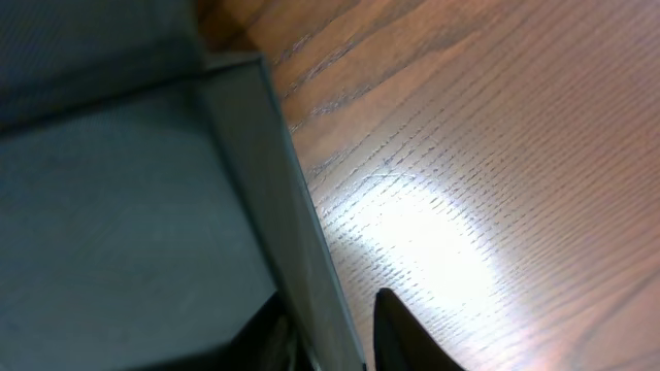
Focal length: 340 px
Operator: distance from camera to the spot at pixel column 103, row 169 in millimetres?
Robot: 139 millimetres
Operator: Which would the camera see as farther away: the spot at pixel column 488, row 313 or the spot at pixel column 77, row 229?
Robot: the spot at pixel column 488, row 313
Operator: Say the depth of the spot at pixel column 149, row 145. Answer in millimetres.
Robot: 136 millimetres
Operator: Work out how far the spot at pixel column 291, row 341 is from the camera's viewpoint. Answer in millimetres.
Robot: 77 millimetres
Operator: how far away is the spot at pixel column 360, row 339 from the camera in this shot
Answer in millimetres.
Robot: 193 millimetres
